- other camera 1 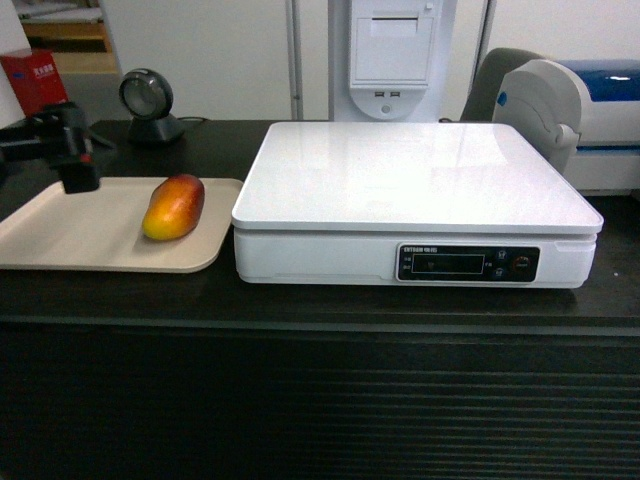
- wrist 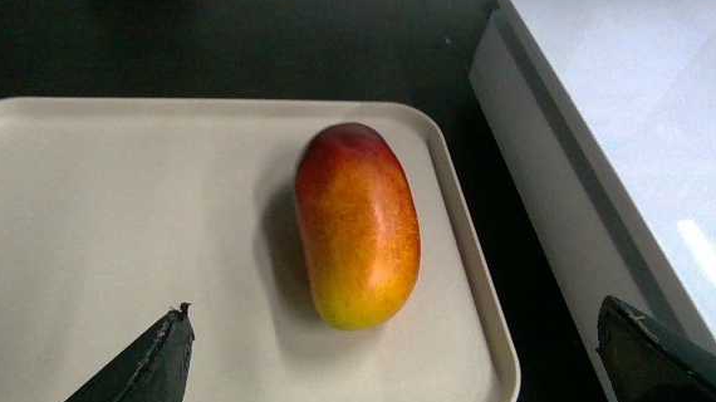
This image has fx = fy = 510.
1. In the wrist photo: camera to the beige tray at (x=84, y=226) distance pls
276mm.
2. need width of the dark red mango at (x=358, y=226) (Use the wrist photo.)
56mm.
